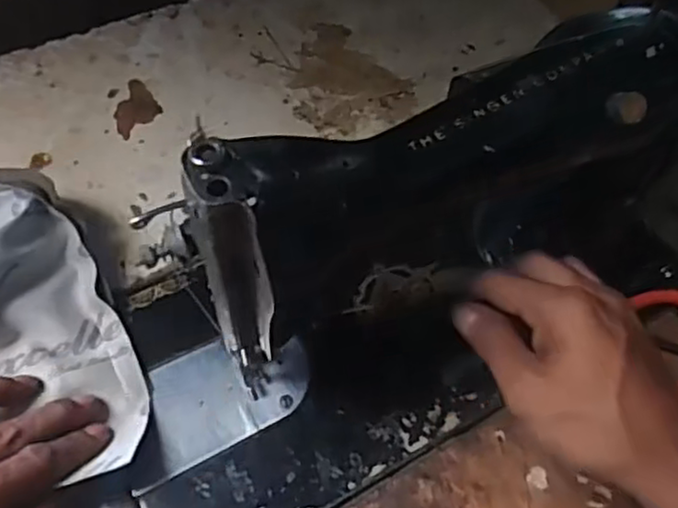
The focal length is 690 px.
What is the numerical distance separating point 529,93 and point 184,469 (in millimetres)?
272

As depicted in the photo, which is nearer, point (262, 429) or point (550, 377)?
point (550, 377)

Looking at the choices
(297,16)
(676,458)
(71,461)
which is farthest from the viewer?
(297,16)

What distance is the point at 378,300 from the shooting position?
0.453 meters

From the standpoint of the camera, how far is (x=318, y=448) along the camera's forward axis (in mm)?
404

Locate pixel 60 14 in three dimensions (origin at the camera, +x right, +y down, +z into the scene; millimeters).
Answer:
(-259, -226, 646)

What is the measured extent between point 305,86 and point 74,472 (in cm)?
32.1

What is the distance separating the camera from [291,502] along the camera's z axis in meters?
0.390

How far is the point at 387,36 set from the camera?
0.580 meters

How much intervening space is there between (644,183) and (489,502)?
19.8 cm

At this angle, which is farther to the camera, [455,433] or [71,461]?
[455,433]

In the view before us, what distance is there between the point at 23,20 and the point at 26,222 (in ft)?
0.995

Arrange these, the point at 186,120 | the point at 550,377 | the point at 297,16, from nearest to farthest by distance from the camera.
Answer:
the point at 550,377 → the point at 186,120 → the point at 297,16

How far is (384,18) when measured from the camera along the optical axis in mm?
593

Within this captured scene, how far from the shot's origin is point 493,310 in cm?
35.9

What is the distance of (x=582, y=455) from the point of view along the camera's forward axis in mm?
314

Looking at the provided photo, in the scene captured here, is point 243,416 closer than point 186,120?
Yes

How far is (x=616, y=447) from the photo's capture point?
303mm

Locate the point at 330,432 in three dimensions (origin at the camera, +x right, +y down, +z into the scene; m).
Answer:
(-0.003, 0.102, 0.409)

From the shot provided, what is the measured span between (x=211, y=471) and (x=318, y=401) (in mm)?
70

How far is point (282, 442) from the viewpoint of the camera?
0.406 metres

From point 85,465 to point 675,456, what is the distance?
11.13 inches

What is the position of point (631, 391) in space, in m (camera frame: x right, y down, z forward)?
(0.131, 0.061, 0.302)
